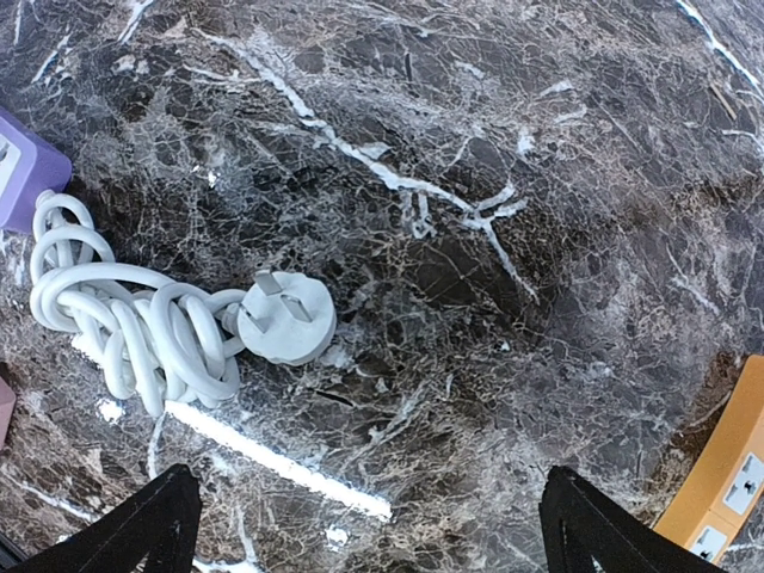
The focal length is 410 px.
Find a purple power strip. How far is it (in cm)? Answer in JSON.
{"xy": [32, 167], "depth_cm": 15.0}
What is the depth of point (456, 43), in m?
0.185
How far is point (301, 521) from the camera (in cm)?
17.9
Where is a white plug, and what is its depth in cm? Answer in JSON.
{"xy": [288, 316], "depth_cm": 13.8}
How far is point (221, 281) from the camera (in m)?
0.181
